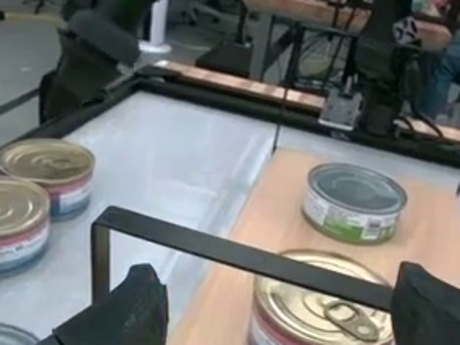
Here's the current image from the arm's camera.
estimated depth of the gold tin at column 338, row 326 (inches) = 11.3
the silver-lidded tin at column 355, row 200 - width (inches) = 3.1
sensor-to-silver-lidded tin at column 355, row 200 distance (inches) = 17.4
